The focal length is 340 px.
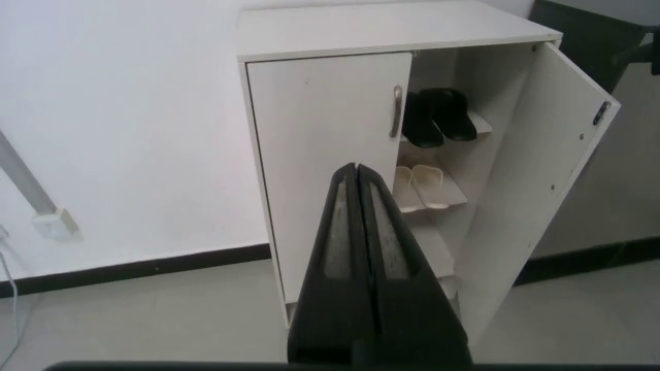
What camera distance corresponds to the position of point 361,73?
0.456m

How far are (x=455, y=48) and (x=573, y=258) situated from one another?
0.705 metres

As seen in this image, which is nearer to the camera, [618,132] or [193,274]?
[618,132]

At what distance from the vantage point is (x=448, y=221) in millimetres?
888

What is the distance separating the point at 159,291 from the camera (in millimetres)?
962

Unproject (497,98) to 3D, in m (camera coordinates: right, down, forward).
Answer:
(0.317, -0.170, 0.631)

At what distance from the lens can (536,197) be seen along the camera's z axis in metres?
0.569

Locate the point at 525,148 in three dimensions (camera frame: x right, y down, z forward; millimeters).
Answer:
(340, -69, 580)

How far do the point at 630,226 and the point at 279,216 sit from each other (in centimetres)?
97.0

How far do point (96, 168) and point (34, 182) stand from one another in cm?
13.3

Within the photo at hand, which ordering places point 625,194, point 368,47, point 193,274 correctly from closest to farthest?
point 368,47, point 625,194, point 193,274

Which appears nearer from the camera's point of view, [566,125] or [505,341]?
[566,125]

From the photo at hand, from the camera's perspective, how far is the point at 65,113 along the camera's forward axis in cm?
67.1

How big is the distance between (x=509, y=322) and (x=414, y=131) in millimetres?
644

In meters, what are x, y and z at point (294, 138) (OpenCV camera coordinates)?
(-0.049, -0.074, 0.495)

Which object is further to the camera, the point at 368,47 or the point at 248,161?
the point at 248,161

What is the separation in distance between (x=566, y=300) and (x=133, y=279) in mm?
1252

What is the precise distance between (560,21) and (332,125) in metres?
0.528

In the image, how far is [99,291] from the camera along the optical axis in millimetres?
964

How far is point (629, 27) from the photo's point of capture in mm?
537

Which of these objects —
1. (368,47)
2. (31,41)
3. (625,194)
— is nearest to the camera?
(368,47)

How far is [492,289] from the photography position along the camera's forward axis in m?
0.736

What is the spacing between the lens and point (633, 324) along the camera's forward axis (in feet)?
3.009
